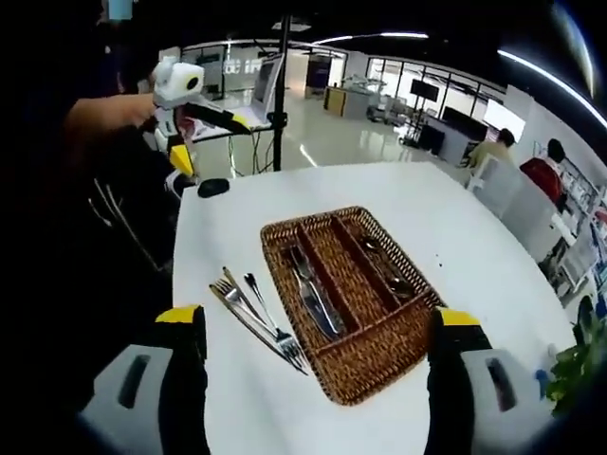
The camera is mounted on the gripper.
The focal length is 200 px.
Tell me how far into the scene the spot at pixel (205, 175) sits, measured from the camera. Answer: 214.0 centimeters
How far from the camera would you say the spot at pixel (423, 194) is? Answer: 66.3 centimeters
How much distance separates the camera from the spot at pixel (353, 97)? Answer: 419.0 centimeters
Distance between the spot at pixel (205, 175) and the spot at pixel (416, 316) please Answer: 248.9 centimeters
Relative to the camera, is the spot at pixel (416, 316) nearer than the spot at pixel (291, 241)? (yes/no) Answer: yes
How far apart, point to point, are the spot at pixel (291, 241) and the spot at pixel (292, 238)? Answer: 0.8 centimeters
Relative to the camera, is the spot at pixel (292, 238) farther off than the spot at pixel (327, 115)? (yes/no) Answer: no
